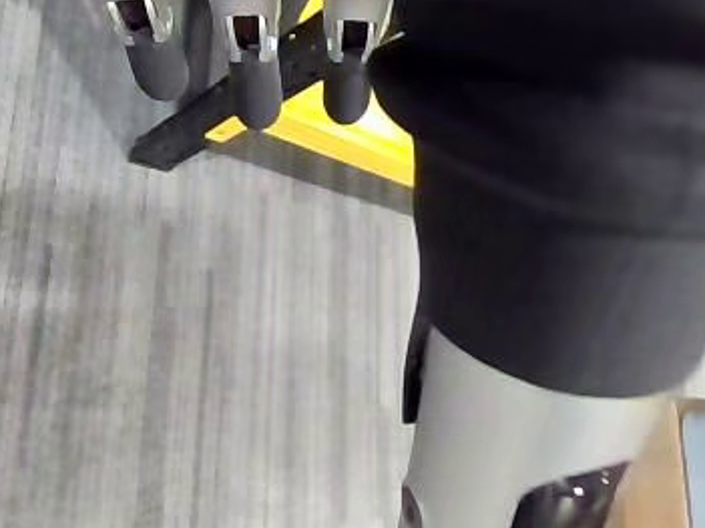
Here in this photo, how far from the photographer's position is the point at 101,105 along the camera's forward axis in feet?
2.126

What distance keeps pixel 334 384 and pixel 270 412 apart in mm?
103

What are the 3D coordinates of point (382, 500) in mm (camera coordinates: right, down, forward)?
(39, 312, 844)

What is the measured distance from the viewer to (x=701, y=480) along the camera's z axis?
1048 mm

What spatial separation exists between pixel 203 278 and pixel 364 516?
378 millimetres

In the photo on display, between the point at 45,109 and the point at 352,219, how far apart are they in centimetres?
41.7

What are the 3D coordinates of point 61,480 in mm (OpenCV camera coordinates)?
(-269, 197, 593)

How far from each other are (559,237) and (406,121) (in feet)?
0.067

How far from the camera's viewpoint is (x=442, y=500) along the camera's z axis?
9.0cm

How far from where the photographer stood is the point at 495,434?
7.9cm

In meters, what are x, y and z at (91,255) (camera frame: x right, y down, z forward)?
(-0.267, -0.010, 0.629)

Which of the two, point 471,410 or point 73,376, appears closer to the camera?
point 471,410

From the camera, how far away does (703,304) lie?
0.202ft

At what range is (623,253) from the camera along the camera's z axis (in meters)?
0.058

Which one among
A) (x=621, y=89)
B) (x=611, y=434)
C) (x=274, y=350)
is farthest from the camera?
(x=274, y=350)

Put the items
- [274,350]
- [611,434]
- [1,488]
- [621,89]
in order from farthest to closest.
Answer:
[274,350] > [1,488] > [611,434] > [621,89]

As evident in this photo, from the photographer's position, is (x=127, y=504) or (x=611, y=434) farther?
(x=127, y=504)

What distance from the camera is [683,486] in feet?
3.483

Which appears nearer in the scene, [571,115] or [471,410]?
[571,115]

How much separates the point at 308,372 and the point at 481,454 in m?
0.720

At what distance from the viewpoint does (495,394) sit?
76 mm

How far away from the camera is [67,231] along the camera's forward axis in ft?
2.021
